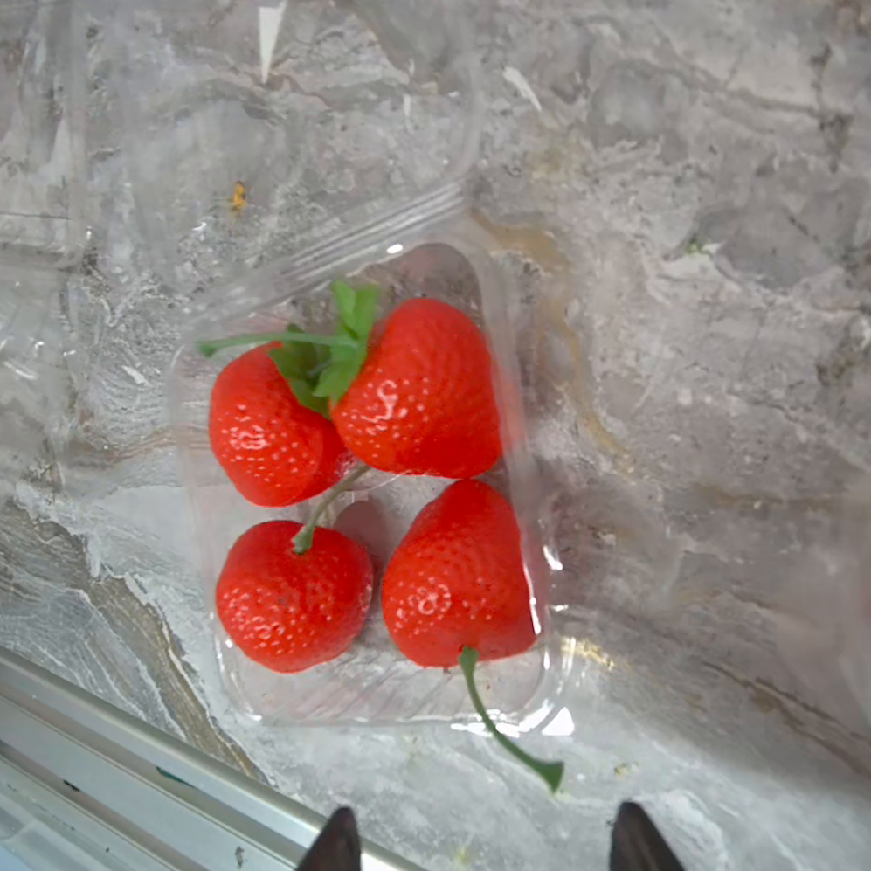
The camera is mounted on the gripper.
<question>How far are the tips of the gripper jaws from the strawberries?
A. 8.0 centimeters
B. 11.3 centimeters</question>
<answer>A.</answer>
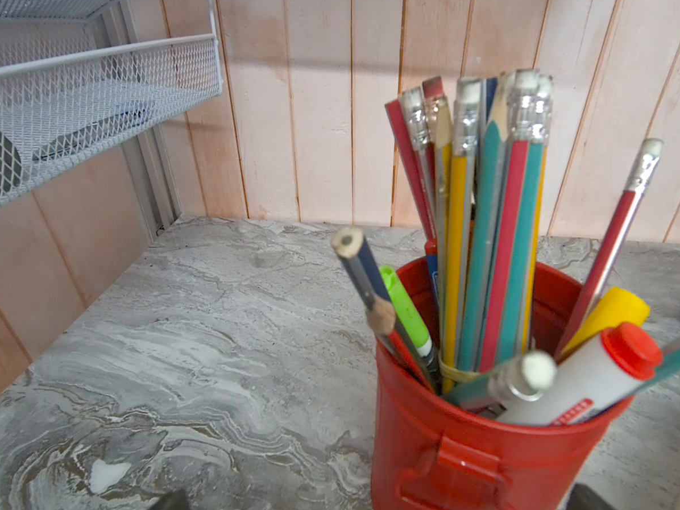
<question>How far are the tips of the gripper jaws from the red cup at (x=459, y=471)?
A. 1.9 centimeters
B. 1.0 centimeters
C. 6.9 centimeters
D. 3.6 centimeters</question>
<answer>D.</answer>
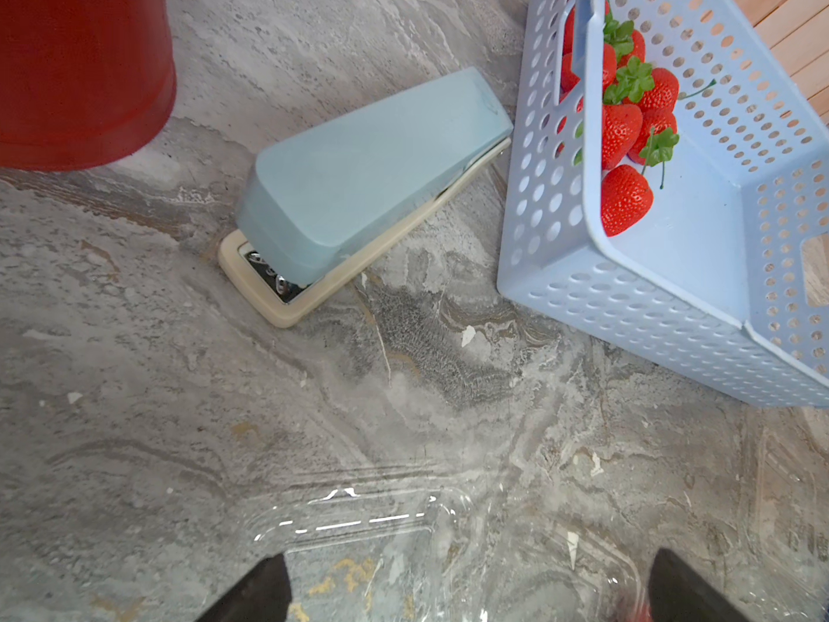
<question>How far are the tips of the gripper jaws from the pale-blue stapler?
A. 17.8 centimeters
B. 27.0 centimeters
C. 11.7 centimeters</question>
<answer>C.</answer>
